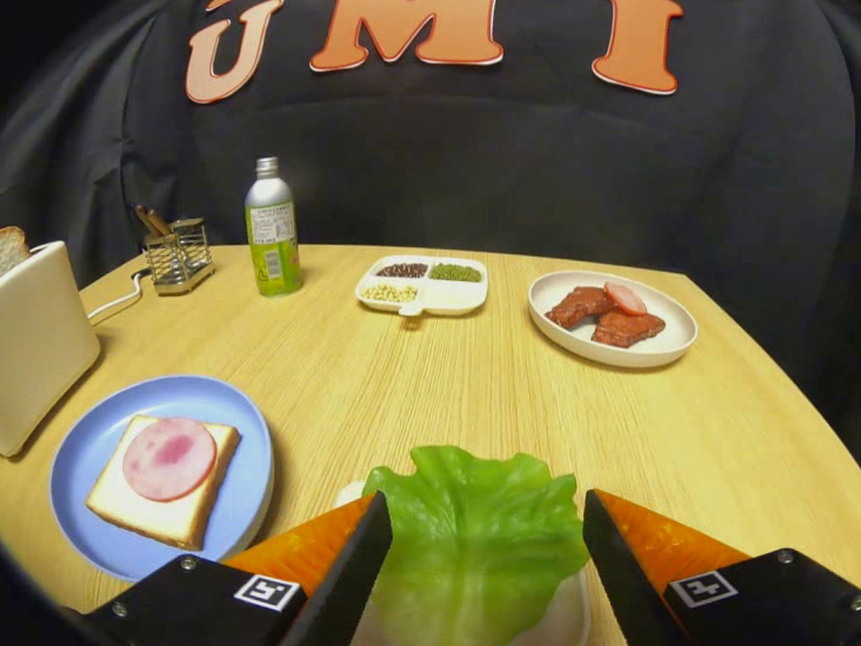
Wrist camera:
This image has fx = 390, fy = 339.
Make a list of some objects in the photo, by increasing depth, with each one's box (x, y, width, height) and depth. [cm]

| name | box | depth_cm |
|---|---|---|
| green bottle | [245, 156, 56, 141] | 37.0 |
| brown cooked meat | [592, 311, 73, 37] | 39.8 |
| metal wire basket | [145, 218, 69, 77] | 41.1 |
| white plate | [528, 271, 170, 97] | 41.2 |
| brown cooked meat | [546, 286, 69, 43] | 42.2 |
| white divided tray | [355, 255, 133, 62] | 44.5 |

